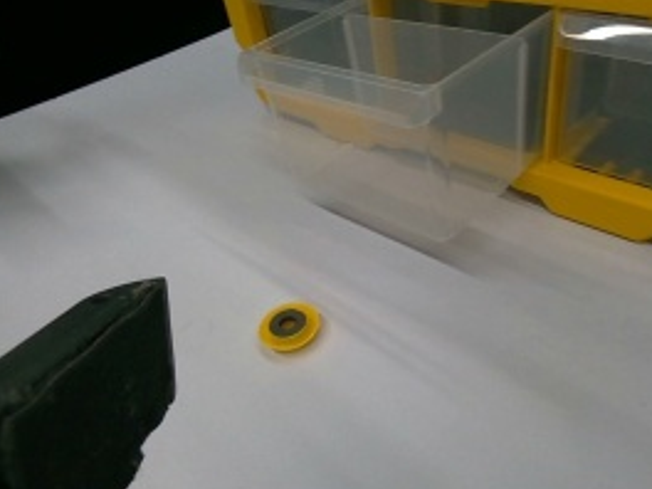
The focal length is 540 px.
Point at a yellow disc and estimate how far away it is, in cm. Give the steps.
Position in the image: (290, 324)
Edges: (269, 348), (311, 306)
Span in pixels = sqrt((311 - 269)^2 + (348 - 306)^2) = 59 px
Actual span ≈ 2.8 cm
Depth = focal length * actual span / span in pixels = 540 * 2.8 / 59 = 25.6 cm
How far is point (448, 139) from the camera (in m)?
0.223
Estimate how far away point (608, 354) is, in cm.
22.3
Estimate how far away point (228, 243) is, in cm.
32.0
